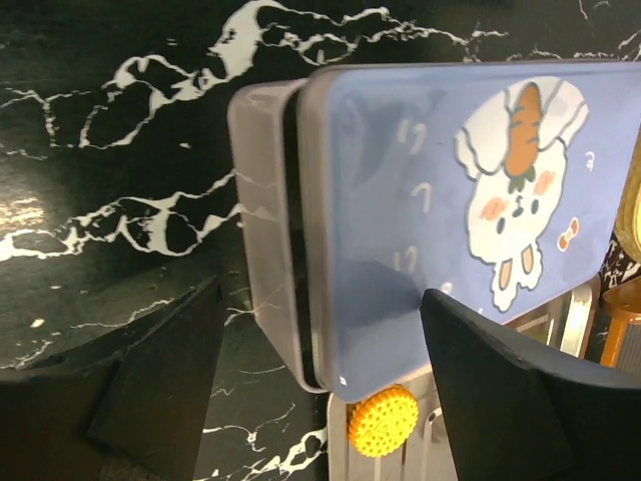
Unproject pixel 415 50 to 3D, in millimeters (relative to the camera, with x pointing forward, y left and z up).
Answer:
(184, -43, 92)

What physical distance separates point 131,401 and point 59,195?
0.301 feet

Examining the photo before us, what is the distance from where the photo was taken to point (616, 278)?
356 mm

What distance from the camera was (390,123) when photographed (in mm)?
116

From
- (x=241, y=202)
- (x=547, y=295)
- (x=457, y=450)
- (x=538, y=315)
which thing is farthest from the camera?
(x=538, y=315)

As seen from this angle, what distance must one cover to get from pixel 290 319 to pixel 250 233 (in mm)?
42

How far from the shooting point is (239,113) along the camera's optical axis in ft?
0.464

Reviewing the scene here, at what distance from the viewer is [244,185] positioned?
0.505 feet

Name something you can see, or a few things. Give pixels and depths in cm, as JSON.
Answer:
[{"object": "blue rabbit-print lid", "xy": [431, 200], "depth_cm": 13.7}]

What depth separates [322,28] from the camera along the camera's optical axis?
0.160m

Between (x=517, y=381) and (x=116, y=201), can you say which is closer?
(x=517, y=381)

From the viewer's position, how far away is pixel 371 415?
234 mm

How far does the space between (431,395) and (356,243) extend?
0.195 m

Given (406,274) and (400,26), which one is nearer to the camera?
(406,274)

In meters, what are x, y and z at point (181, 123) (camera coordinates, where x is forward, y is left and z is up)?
(0.147, 0.054, 0.045)

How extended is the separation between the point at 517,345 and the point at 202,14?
146 millimetres

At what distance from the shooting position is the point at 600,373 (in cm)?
7.1

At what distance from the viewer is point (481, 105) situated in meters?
0.135
